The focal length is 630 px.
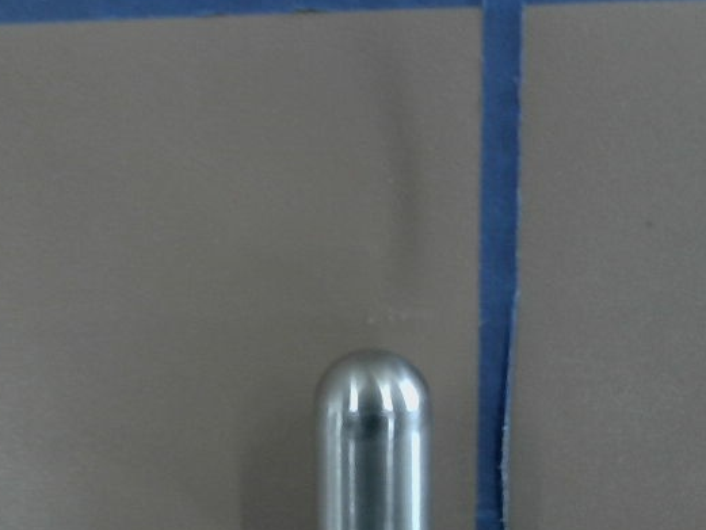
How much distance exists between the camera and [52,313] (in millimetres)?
164

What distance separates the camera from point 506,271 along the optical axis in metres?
0.16

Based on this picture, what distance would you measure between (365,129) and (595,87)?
0.189 feet

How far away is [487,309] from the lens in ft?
0.54

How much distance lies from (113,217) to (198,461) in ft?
0.23

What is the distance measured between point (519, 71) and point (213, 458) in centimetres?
12.8

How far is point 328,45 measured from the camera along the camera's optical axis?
155mm

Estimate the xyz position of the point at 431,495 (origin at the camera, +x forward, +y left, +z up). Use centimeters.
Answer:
(17.2, -2.1, -6.2)

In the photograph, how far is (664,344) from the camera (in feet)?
0.55

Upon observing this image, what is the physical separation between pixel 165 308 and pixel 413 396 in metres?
0.07

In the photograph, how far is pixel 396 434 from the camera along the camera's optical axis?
14.8cm

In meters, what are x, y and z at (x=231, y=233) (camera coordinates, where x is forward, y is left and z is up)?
(0.161, 0.031, 0.008)

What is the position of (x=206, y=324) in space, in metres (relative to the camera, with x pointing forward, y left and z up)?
(0.164, 0.038, -0.016)

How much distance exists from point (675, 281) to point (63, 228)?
0.16 m

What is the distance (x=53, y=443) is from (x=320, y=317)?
81mm

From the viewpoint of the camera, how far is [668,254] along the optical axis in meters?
0.16

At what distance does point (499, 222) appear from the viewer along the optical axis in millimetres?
162

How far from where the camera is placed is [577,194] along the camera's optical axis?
0.16 m
